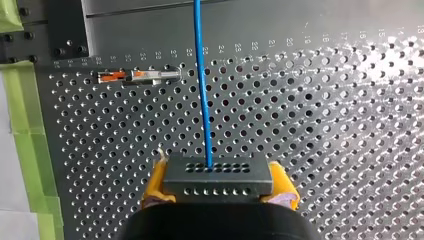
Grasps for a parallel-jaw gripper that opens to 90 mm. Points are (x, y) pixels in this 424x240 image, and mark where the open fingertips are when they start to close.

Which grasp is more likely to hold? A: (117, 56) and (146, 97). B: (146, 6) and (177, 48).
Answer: A

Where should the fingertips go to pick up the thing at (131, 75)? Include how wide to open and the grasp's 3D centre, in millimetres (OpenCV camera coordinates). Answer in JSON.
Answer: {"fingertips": [[134, 55], [134, 93]], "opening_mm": 31, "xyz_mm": [-65, -45, 249]}

